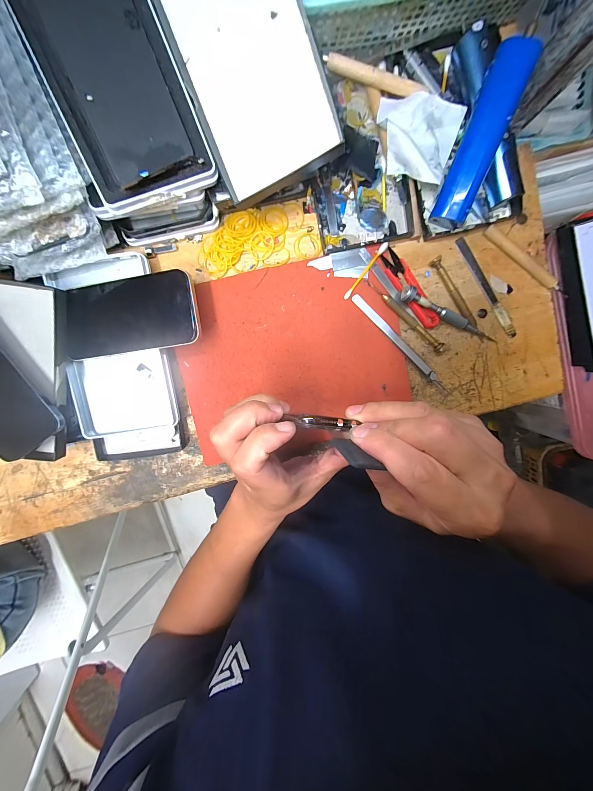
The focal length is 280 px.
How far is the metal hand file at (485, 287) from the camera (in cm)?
32.2
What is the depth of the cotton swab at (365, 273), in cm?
30.9
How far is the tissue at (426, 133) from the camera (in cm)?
27.7
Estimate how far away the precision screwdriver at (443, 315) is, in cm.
31.3
